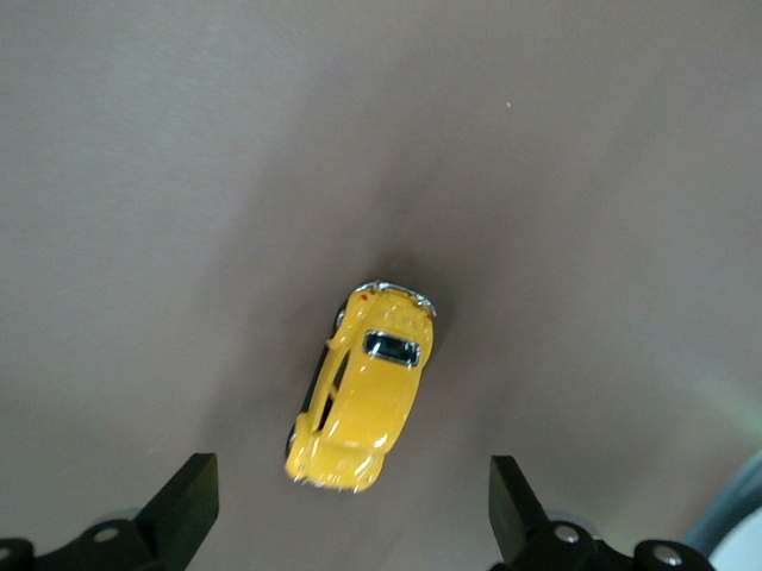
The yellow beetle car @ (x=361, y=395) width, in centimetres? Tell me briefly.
To fit around the yellow beetle car @ (x=361, y=395), the fingers should spread 5.0 centimetres.
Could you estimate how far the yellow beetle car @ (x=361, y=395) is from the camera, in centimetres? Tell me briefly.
Seen from the camera, the yellow beetle car @ (x=361, y=395) lies at a depth of 20.0 centimetres.
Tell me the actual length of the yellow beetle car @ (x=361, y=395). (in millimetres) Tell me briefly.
Lengthwise, the yellow beetle car @ (x=361, y=395) comes in at around 102 millimetres.
